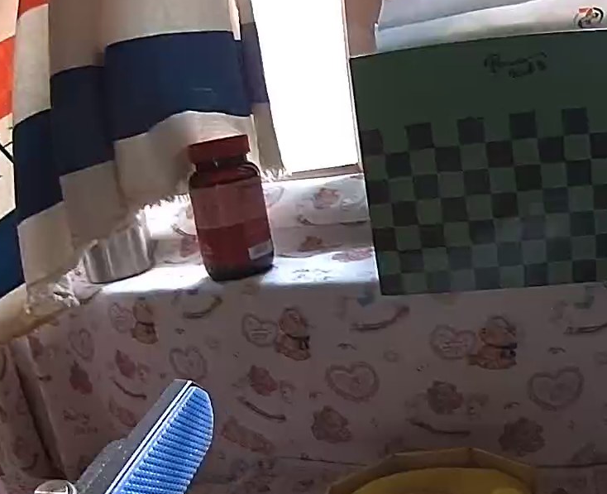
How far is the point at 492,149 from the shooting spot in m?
0.238

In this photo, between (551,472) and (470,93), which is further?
(551,472)

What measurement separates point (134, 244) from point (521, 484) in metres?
0.379

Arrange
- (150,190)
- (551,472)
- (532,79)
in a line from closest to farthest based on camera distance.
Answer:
(532,79), (551,472), (150,190)

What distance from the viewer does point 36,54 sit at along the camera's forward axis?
30.5cm

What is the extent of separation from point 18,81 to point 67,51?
53mm

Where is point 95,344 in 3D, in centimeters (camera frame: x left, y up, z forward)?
(19.1, -8.6, 42.6)

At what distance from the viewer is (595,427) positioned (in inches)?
10.90

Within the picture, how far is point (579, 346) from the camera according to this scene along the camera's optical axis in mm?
269

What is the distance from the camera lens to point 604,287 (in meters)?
0.253

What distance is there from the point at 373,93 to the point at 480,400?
0.201 metres

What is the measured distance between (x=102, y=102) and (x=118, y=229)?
0.088 meters

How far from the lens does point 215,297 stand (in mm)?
360

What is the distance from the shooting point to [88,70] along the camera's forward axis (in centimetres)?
30.4

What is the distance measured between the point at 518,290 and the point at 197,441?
0.223 m

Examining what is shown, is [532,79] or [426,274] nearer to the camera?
[532,79]

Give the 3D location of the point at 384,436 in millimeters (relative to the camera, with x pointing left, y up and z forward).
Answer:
(-52, -132, 334)

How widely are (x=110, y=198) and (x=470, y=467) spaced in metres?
0.293

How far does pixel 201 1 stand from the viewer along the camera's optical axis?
1.053 ft

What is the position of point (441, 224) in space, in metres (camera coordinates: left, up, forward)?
(-0.072, 0.012, 0.259)

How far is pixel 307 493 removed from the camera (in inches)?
13.04

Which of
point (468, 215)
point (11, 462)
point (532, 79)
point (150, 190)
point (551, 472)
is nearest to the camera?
point (532, 79)

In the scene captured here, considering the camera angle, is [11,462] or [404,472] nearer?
[404,472]
